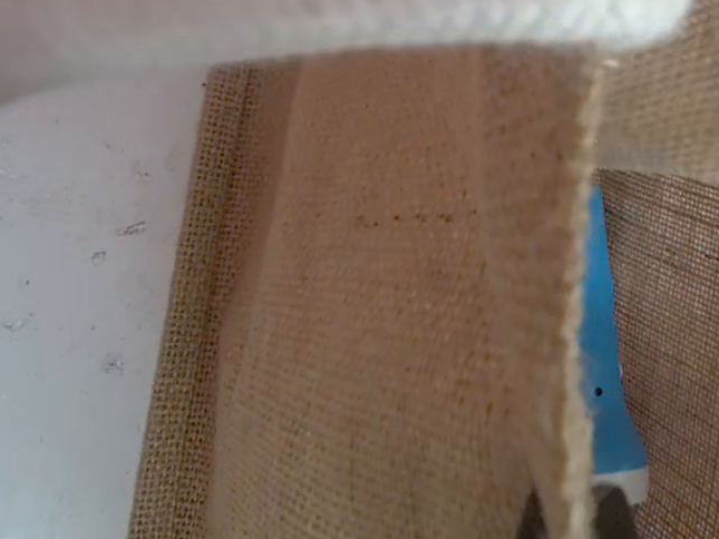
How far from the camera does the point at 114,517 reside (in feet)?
0.89

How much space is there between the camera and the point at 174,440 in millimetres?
271

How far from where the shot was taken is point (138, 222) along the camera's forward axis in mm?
264

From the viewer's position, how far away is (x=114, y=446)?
0.27 m

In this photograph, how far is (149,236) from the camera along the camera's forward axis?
0.27m

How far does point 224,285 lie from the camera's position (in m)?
0.27
